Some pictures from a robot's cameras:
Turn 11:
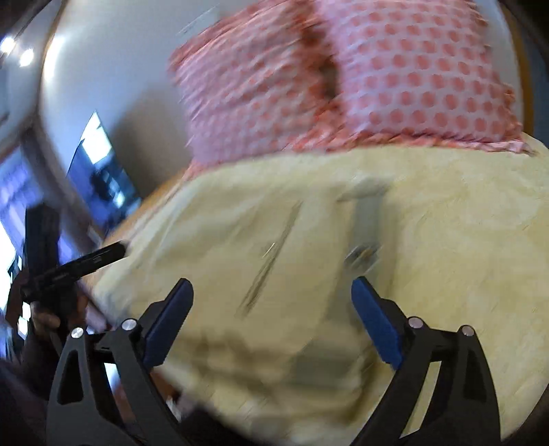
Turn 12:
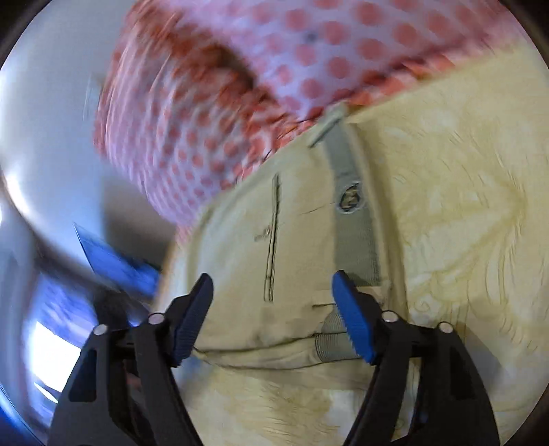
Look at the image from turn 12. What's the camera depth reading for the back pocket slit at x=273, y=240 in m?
0.184

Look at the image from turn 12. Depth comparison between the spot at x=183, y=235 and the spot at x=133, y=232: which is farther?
spot at x=133, y=232

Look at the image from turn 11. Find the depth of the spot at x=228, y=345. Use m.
0.148

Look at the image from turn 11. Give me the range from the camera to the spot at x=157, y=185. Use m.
1.036

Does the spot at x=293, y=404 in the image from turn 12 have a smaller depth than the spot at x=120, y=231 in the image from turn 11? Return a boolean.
True

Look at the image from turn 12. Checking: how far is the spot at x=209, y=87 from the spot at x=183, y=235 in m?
0.427

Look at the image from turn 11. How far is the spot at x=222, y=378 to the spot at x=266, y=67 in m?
0.558

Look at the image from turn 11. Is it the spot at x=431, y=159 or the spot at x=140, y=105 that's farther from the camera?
spot at x=140, y=105

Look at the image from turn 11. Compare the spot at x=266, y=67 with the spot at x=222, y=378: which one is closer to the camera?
spot at x=222, y=378

